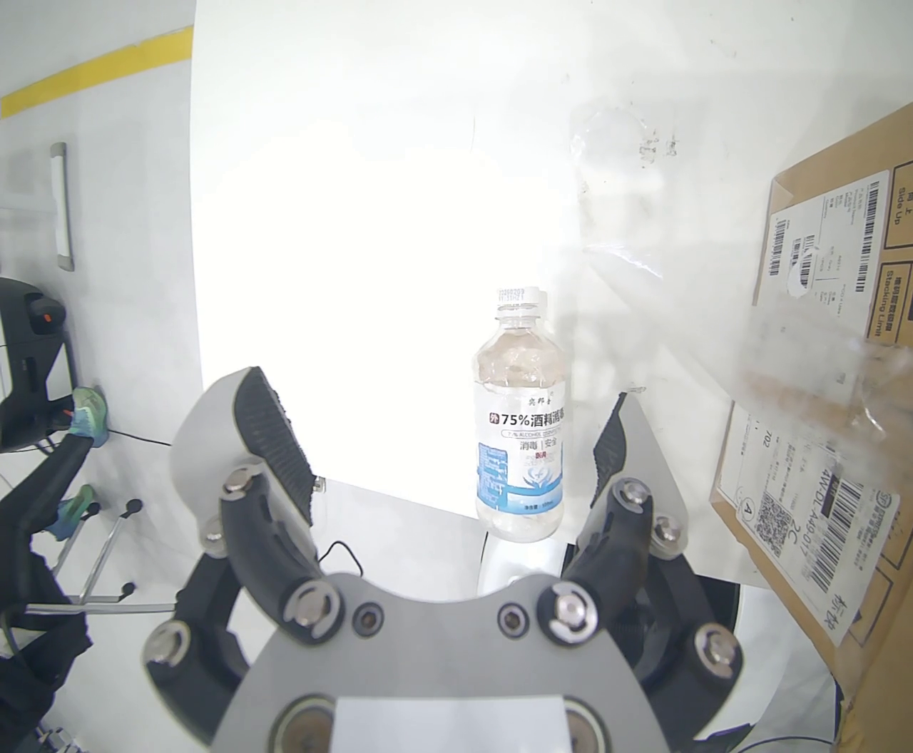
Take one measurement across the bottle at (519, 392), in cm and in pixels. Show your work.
True size: about 17.2 cm
Opposite edges: (519, 288), (519, 542)
Size in pixels = 542 - 288 = 254 px
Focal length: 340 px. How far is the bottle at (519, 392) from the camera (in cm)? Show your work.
Depth = focal length * true size / size in pixels = 340 * 17.2 / 254 = 23.0 cm
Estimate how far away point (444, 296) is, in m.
0.279
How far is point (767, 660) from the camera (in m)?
0.544
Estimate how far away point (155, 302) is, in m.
1.175
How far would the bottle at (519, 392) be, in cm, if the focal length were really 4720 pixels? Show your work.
Depth = focal length * true size / size in pixels = 4720 * 17.2 / 254 = 319.6 cm
